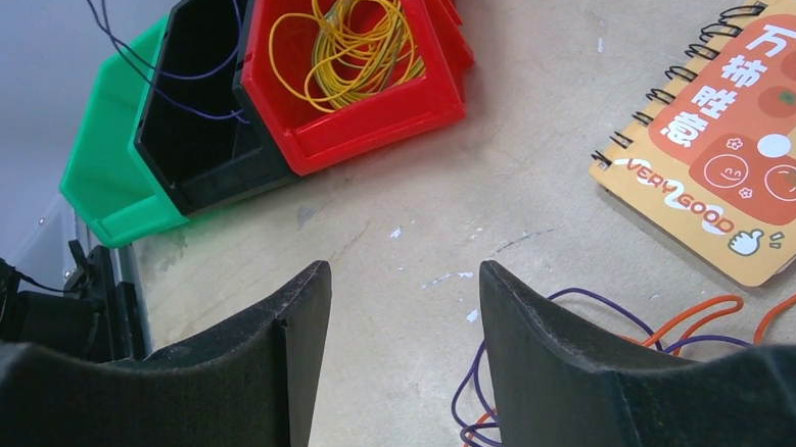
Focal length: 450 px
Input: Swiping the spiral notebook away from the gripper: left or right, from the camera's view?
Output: right
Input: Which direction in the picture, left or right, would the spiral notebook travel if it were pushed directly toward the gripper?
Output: left
